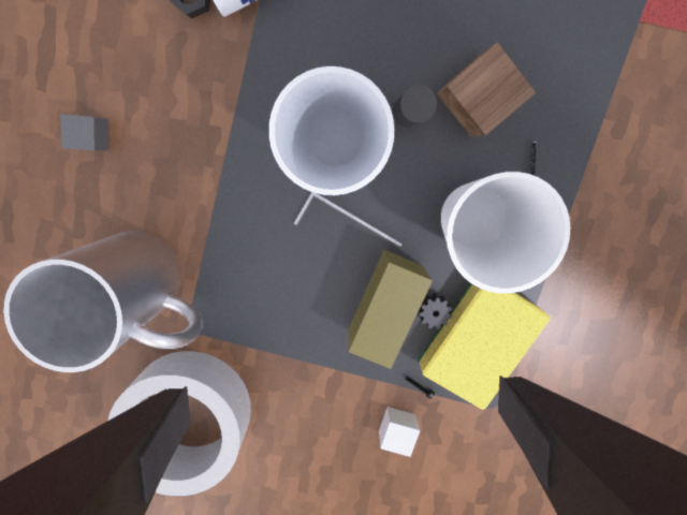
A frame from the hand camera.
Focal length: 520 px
Seen from the camera, the point at column 388, row 16 lies at a depth of 38.3 centimeters.
In camera coordinates, the gear at column 435, row 311 has a depth of 42.5 centimeters.
The scene depth at the point at column 524, row 255 is 36.4 centimeters.
From the look of it, the point at column 558, row 361 is 43.7 centimeters from the camera.
The mug at column 83, row 311 sits 38.7 centimeters from the camera.
In the comparison between the cup at column 331, row 130 and the point at column 558, row 261, the closer to the camera is the point at column 558, row 261.
From where the picture was taken, the point at column 649, row 396 is about 44.4 centimeters away.
